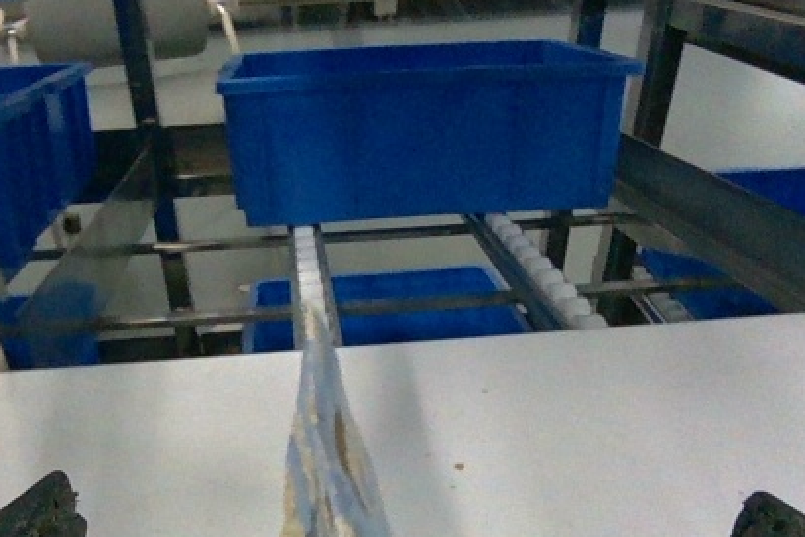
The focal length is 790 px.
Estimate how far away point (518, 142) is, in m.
0.91
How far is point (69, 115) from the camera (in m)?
1.04
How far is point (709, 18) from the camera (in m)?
1.01
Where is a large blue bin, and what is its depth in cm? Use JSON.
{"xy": [304, 148], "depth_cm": 89.6}
